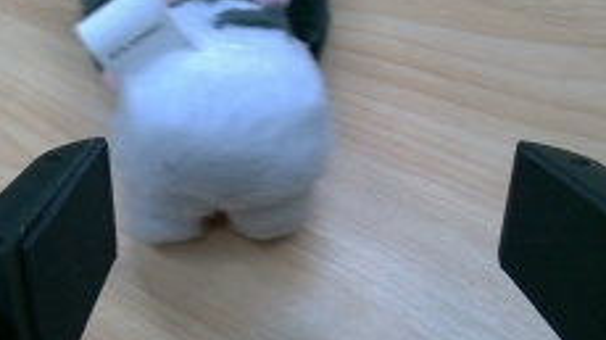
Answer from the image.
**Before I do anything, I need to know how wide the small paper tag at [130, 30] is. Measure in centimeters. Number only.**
1.7

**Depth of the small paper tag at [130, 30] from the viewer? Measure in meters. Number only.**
0.113

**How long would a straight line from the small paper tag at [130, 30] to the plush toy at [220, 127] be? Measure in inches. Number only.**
1.0

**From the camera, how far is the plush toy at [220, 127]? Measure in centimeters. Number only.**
11.6

